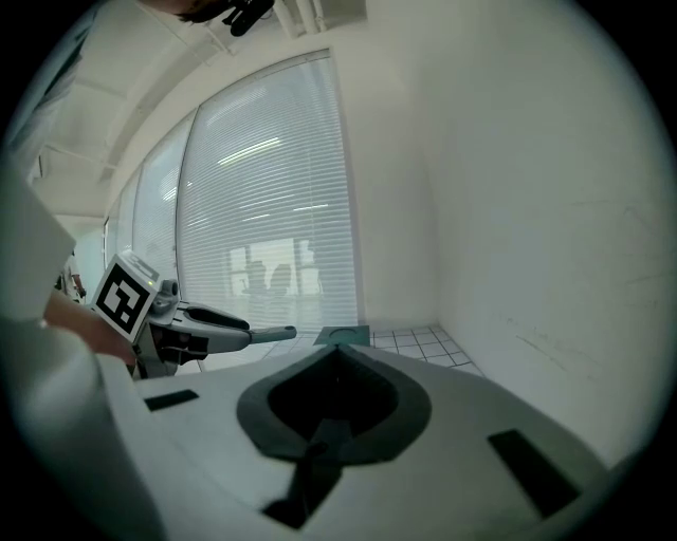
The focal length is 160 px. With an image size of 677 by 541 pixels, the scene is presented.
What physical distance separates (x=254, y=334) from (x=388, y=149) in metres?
0.667

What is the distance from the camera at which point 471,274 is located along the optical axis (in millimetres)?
313

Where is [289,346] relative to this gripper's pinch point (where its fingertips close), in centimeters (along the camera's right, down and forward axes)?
(-16.1, 20.7, 39.1)

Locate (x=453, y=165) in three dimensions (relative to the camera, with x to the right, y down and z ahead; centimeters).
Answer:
(28.7, -26.3, 30.9)

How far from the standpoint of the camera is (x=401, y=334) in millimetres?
491

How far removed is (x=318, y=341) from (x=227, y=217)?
0.688 metres

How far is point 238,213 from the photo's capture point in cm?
63.3

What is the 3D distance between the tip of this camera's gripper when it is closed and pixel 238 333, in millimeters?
141

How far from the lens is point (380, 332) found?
1.728 ft

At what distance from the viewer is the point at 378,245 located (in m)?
0.522

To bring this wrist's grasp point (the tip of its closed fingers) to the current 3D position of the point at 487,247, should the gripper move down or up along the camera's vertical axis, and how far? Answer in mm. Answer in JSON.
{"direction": "up", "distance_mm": 96}

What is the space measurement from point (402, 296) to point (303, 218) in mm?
461

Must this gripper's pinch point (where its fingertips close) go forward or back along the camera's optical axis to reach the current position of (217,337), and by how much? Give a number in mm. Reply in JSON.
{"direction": "forward", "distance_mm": 46}

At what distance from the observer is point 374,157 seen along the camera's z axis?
19.61 inches

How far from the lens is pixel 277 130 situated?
0.570 m

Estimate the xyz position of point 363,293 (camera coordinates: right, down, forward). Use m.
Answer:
(0.083, 0.082, 0.542)

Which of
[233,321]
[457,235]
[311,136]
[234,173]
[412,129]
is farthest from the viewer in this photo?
[234,173]

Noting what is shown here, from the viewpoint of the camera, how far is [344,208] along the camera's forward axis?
55.6 cm

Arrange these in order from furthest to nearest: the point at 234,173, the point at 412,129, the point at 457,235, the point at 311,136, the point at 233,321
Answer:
1. the point at 234,173
2. the point at 311,136
3. the point at 412,129
4. the point at 457,235
5. the point at 233,321

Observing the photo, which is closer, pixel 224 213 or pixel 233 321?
pixel 233 321

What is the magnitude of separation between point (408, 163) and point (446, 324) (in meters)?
0.561

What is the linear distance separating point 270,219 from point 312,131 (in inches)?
16.50

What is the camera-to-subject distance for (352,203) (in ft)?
1.738

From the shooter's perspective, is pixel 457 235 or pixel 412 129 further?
pixel 412 129

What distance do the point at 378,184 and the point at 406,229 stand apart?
18.6 centimetres

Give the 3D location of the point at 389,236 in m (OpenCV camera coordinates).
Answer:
(0.169, -0.111, 0.512)
